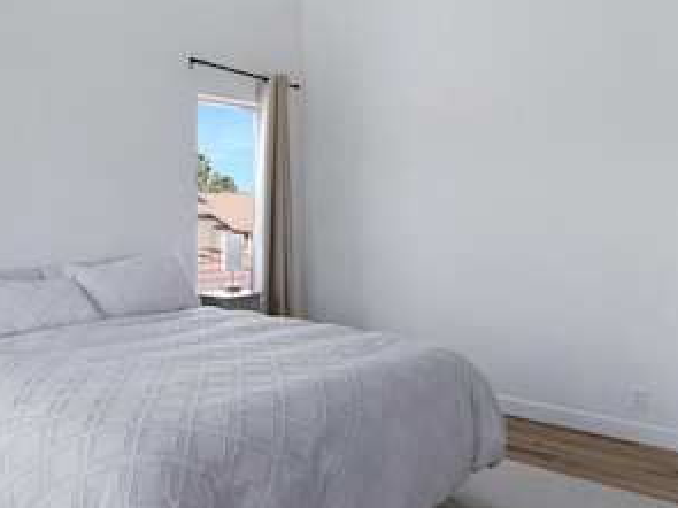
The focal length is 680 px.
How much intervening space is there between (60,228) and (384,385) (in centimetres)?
216

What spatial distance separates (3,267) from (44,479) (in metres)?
1.98

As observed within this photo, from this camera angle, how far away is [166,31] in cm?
420

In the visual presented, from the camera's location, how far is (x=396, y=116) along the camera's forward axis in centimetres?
489

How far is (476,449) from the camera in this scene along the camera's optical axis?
297cm

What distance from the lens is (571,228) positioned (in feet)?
14.1

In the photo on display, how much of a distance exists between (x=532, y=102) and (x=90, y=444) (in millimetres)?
3499

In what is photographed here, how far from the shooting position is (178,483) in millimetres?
1665

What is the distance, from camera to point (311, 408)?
2150mm

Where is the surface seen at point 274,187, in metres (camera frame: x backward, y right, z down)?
(-4.91, -0.49, -0.49)

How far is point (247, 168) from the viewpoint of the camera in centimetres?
504

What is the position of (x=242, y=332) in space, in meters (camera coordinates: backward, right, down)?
(-3.10, -0.45, 0.35)

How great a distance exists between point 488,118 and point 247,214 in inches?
70.9

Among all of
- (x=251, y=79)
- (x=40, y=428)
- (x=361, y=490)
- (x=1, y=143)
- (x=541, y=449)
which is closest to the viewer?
(x=40, y=428)

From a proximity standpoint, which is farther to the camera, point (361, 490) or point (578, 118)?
point (578, 118)

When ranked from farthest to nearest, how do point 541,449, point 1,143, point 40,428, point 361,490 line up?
point 541,449
point 1,143
point 361,490
point 40,428

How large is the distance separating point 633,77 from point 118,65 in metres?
2.95

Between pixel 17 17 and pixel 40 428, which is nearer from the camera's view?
pixel 40 428

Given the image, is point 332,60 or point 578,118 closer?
point 578,118

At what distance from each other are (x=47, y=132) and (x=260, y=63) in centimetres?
187

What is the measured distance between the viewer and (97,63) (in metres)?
3.79

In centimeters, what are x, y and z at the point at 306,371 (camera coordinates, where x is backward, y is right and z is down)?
(-242, -13, 40)

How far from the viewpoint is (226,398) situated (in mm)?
2062
